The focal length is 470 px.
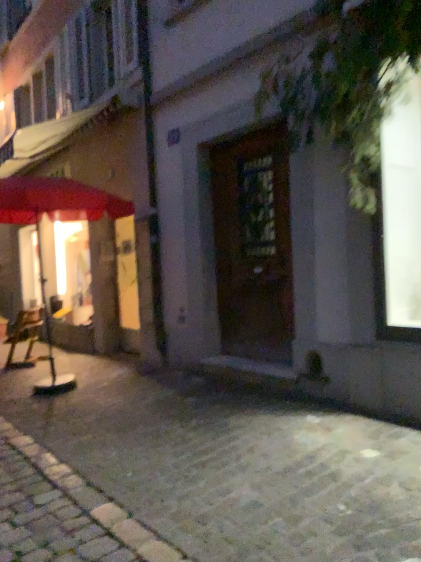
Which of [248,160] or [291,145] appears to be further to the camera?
[248,160]

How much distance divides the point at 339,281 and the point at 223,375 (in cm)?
160

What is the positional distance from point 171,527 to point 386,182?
113 inches

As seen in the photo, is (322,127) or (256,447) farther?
(322,127)

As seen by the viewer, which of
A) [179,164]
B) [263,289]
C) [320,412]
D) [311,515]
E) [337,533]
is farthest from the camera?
[179,164]

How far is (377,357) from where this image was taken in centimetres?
340

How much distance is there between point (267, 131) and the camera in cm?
441

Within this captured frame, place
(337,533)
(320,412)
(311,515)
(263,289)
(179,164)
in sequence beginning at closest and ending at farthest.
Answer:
(337,533)
(311,515)
(320,412)
(263,289)
(179,164)

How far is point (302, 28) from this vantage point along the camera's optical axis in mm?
3701

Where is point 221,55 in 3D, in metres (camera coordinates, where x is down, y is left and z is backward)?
(-2.04, -0.11, -4.36)

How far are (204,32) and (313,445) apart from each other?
3982 mm

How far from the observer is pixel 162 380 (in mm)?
4668

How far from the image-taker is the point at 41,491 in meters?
2.69

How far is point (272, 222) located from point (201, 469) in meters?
2.40

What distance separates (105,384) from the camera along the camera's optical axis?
471cm

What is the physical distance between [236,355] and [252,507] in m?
2.48

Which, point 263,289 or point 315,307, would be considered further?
point 263,289

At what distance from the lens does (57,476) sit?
2.85 m

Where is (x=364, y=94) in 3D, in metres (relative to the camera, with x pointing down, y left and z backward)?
(-1.19, -1.02, -3.12)

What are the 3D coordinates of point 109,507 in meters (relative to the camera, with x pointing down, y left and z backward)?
(1.21, 0.52, -2.45)

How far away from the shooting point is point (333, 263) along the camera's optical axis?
364cm

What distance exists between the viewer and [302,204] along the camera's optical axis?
383 cm

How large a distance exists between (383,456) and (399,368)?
76 cm
